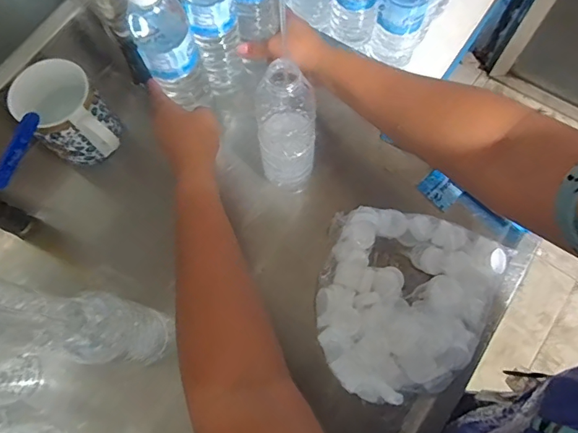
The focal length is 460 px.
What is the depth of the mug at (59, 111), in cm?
54.1
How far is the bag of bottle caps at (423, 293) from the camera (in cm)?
51.1
